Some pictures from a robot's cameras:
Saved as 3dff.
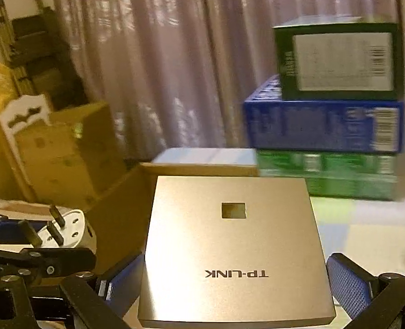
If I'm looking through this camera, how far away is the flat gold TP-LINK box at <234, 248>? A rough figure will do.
About 141 mm
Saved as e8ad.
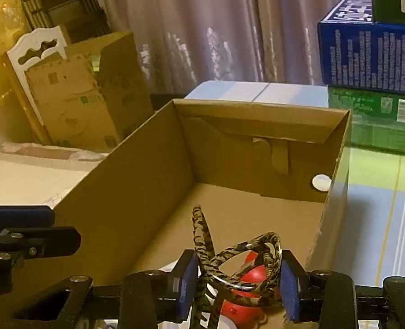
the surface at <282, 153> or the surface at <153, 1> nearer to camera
The surface at <282, 153>
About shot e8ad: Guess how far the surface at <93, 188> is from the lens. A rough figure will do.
About 317 mm
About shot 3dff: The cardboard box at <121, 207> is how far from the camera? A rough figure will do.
About 538 mm
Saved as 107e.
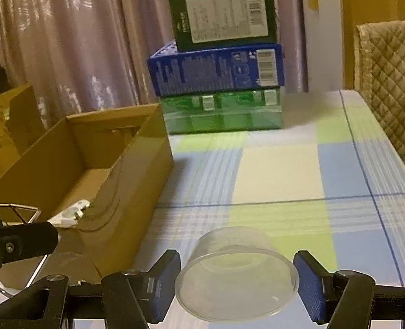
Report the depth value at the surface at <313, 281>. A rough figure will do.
About 101 mm
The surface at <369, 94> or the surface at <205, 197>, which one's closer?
The surface at <205, 197>
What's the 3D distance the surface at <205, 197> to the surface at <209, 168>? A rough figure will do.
About 88 mm
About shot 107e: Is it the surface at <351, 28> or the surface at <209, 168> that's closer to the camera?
The surface at <209, 168>
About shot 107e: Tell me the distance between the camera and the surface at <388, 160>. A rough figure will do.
About 548 mm
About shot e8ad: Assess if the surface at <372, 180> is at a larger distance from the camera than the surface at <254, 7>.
No
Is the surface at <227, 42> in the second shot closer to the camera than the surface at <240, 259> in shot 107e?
No
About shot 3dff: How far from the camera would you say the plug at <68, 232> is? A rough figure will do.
About 226 mm
